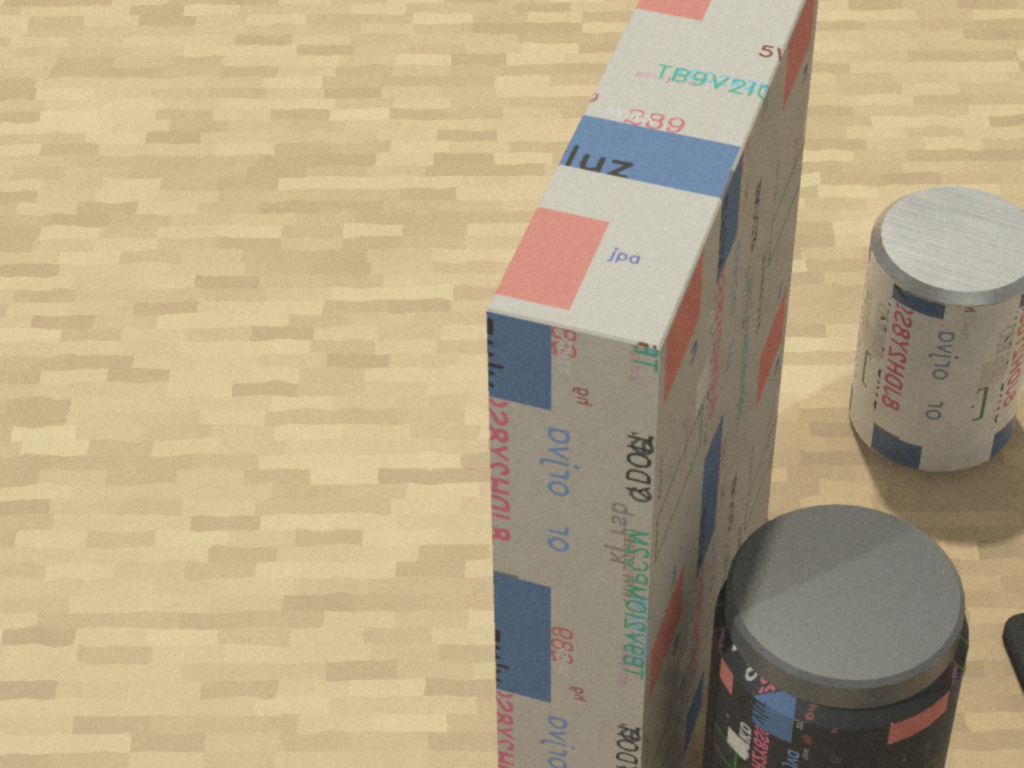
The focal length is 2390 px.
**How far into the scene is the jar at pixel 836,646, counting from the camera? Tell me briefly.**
Depth: 80.4cm.

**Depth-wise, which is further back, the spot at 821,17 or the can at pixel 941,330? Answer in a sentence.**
The spot at 821,17 is the more distant one.

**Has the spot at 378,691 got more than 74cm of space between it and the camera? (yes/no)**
yes

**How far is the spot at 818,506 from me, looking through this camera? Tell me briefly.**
84.8cm from the camera.

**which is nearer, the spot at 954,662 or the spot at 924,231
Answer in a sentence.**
The spot at 954,662 is closer.

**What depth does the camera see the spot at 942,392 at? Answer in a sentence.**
I'd say 101.9cm.

